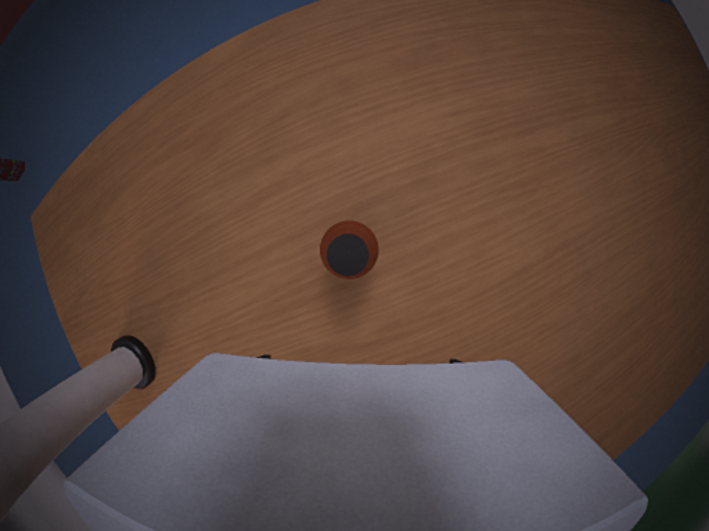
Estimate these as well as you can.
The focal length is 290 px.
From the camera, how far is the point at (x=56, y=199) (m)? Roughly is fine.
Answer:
0.33 meters
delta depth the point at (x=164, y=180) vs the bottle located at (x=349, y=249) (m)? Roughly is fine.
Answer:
0.12 meters
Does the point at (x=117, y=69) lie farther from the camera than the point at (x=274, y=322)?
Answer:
Yep
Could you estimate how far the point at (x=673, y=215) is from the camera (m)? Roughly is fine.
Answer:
0.32 meters
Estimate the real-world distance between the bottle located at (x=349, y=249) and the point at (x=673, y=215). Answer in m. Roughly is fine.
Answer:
0.65 meters
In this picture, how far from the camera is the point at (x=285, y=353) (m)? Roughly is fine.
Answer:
0.36 meters
